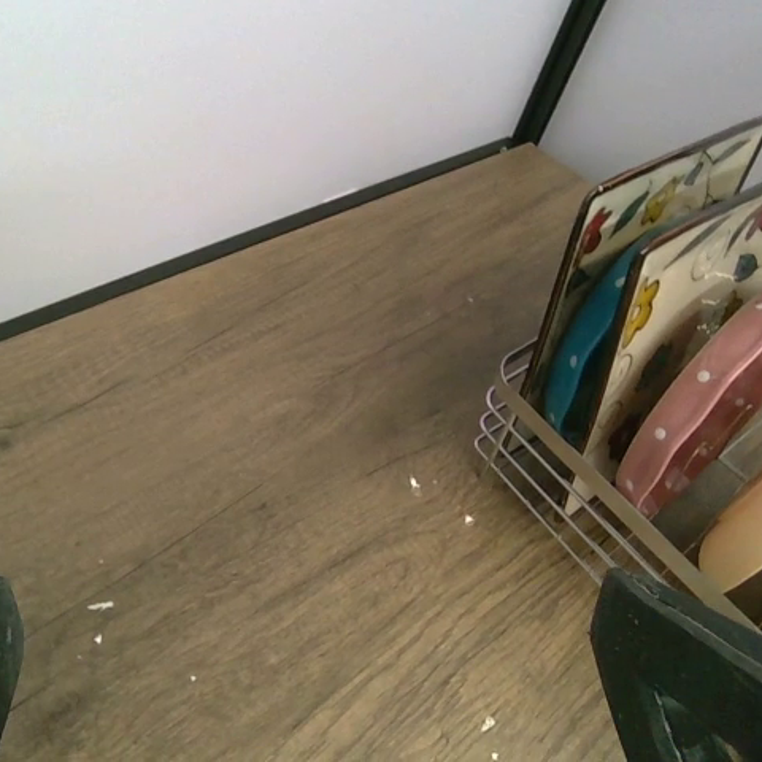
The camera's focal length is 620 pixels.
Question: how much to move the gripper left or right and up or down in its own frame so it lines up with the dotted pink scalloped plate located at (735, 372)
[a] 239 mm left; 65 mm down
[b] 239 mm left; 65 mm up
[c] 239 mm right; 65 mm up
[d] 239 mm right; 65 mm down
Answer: [d] 239 mm right; 65 mm down

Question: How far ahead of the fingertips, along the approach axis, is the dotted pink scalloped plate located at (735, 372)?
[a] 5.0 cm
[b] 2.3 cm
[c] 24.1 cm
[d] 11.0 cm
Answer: [c] 24.1 cm

